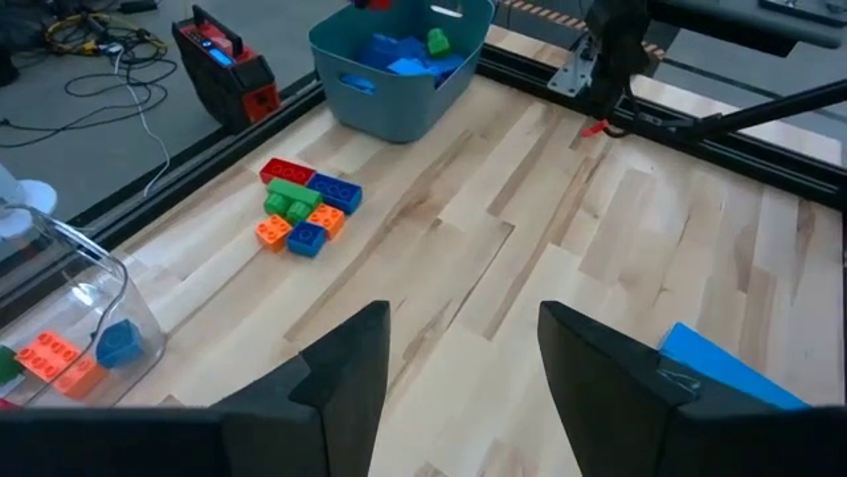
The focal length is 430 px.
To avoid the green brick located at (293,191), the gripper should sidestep right.
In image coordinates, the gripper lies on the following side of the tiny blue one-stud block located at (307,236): right.
